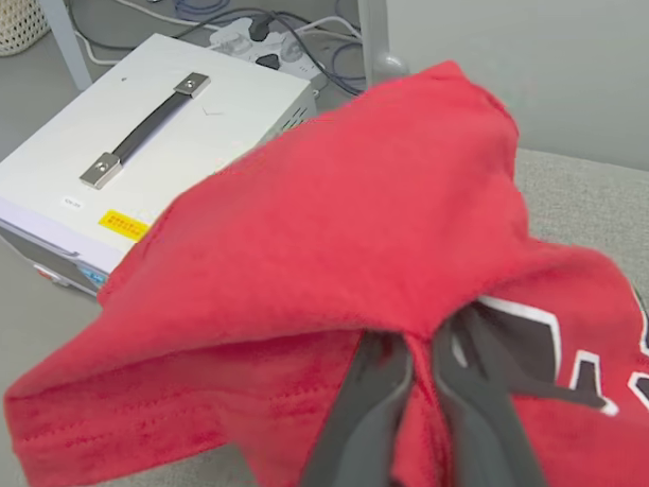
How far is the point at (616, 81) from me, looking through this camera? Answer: 46.5 cm.
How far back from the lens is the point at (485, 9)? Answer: 47.0 cm.
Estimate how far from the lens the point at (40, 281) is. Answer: 77.4 cm.
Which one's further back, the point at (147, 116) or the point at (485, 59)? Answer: The point at (147, 116).
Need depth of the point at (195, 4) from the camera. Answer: 112.0 cm.
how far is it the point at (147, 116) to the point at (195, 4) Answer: 57.0 cm.
